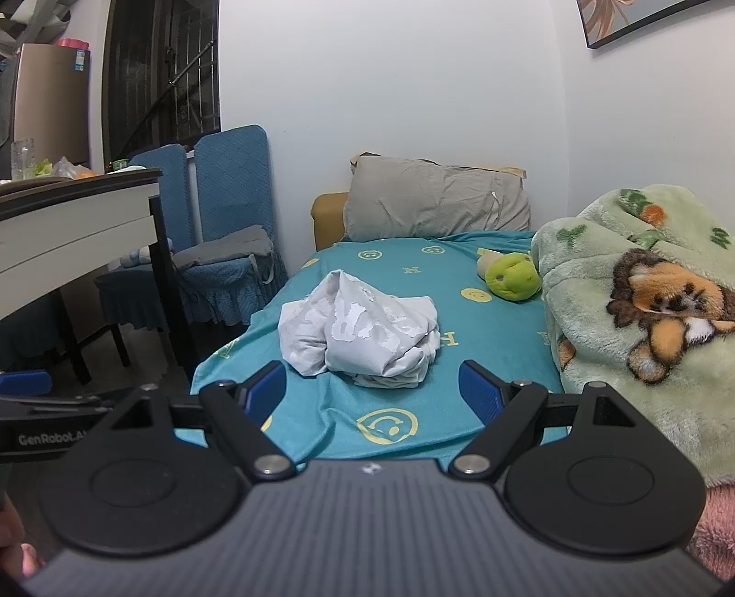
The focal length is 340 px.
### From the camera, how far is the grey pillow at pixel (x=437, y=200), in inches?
~45.4in

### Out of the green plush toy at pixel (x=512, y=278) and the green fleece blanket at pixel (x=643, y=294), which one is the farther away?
The green plush toy

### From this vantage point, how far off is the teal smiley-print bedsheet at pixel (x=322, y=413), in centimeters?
~38.7cm

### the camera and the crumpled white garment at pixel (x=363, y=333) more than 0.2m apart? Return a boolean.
True

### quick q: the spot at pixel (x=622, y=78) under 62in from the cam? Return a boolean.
True

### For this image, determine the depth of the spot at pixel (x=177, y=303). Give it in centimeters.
~85.6cm

